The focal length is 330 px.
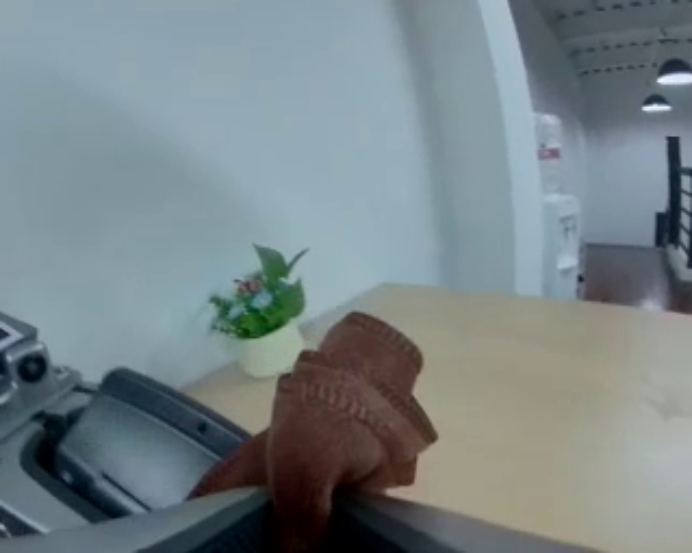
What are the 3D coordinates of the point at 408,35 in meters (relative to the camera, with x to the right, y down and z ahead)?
(0.248, -0.901, 1.096)

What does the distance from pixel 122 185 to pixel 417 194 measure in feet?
2.984

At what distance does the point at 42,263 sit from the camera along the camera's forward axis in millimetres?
390

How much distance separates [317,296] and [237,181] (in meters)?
0.332

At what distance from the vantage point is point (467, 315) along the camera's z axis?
0.659m

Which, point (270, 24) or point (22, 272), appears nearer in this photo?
point (22, 272)

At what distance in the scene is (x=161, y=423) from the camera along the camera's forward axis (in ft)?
0.368

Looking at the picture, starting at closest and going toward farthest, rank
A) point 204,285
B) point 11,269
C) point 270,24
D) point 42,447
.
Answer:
point 42,447 → point 11,269 → point 204,285 → point 270,24

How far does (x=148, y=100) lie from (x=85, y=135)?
0.436 ft

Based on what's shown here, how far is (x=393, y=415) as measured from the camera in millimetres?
100

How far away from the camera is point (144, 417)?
11.2 cm

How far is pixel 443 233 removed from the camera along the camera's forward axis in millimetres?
1273

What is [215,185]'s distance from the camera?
60.7 centimetres

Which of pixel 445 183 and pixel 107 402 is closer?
pixel 107 402

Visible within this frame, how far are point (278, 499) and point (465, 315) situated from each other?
0.634 m

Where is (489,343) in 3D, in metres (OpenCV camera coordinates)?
(0.248, 0.111, 0.535)

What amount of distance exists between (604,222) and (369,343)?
5365 millimetres

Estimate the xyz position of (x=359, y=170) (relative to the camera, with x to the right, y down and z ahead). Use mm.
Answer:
(38, -297, 904)

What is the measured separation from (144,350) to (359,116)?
81.5 centimetres

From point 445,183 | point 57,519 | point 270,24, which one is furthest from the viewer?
point 445,183

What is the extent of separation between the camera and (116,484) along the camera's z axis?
0.096 meters

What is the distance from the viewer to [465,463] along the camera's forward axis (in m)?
0.306
